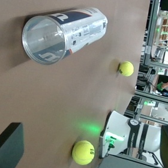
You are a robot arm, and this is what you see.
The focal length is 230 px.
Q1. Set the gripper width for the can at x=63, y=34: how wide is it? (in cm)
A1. 6.7 centimeters

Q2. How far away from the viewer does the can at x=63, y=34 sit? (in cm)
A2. 34.2 centimeters

